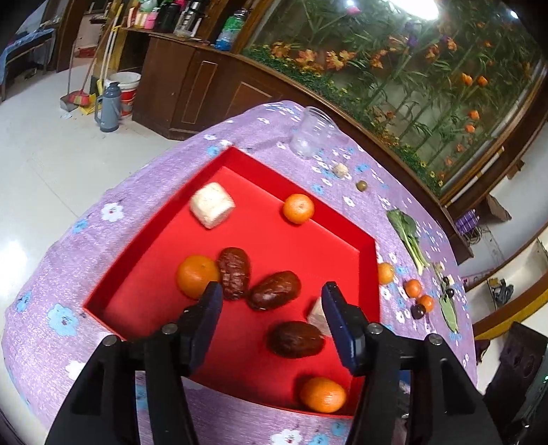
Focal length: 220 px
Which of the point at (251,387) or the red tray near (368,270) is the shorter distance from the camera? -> point at (251,387)
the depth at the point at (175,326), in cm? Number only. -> 7.1
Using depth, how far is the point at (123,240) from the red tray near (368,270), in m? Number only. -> 0.273
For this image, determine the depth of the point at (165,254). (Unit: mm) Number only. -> 163
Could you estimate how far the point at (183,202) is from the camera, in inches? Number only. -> 7.6
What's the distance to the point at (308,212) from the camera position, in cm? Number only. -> 25.1
